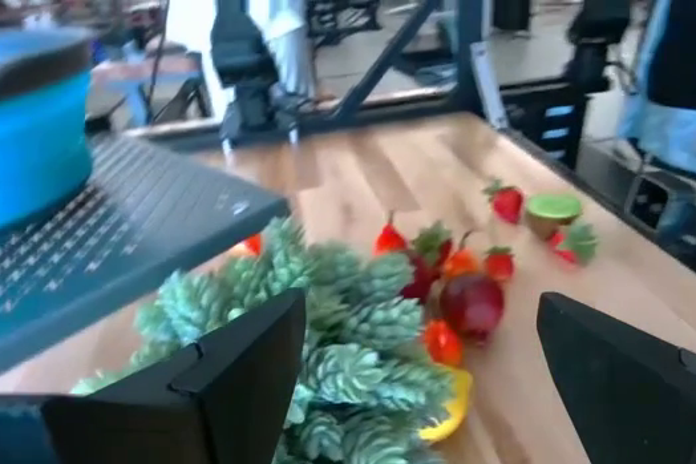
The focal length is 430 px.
How far are the pincers' tips from the strawberry near (x=505, y=194)?
37.4 cm
Which vertical way does the arm shift, in its camera's picture, to aim straight at the blue bowl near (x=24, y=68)?
up
How far should you strafe to line up with the blue bowl?
left 16.3 cm
What is the distance between the camera and the blue bowl?
18.0 cm
